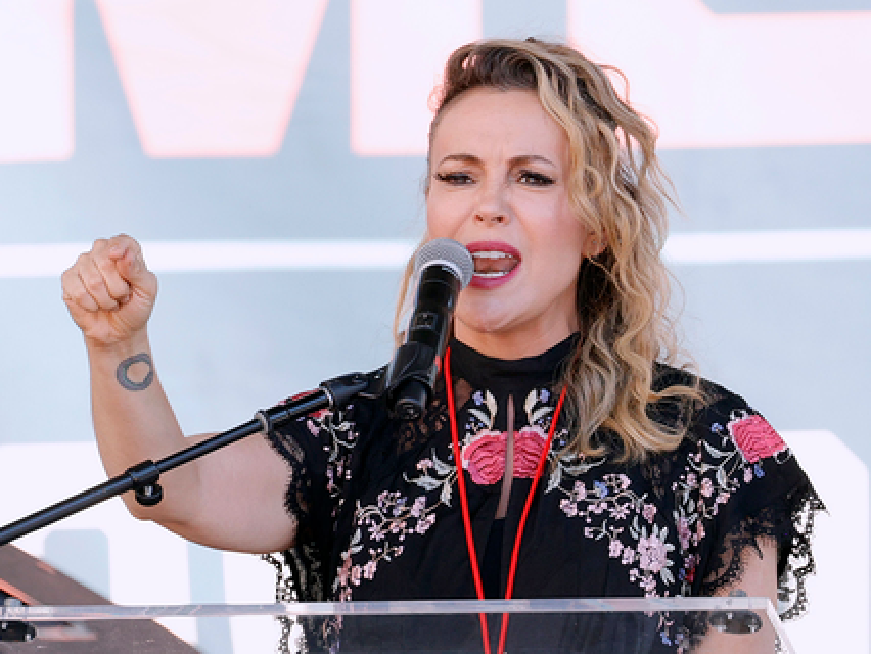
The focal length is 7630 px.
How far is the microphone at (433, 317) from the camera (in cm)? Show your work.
Edge pixels: (452, 240), (394, 417)
Physical size across the view ≈ 13.3 cm
Size in pixels = sqrt((452 - 394)^2 + (417 - 240)^2) = 186 px
Depth = focal length * physical size / size in pixels = 7630 * 13.3 / 186 = 545.6 cm
